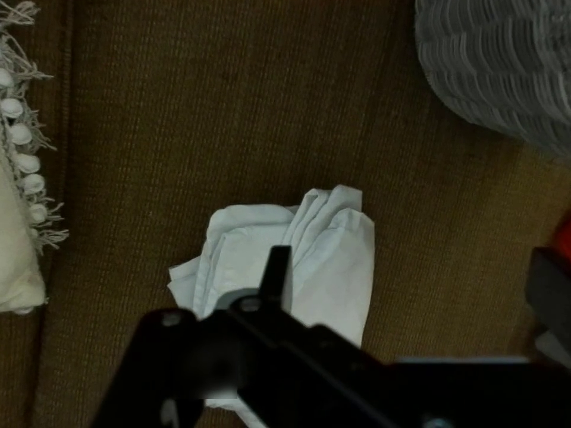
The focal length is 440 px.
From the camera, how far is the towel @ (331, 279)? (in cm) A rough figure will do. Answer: 36
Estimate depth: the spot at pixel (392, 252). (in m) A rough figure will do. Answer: 0.41
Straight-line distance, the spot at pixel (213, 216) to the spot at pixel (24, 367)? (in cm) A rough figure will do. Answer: 24
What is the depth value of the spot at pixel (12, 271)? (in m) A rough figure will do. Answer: 0.31
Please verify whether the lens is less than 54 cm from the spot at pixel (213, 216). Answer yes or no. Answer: yes
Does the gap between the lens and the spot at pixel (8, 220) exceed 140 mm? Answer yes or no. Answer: yes
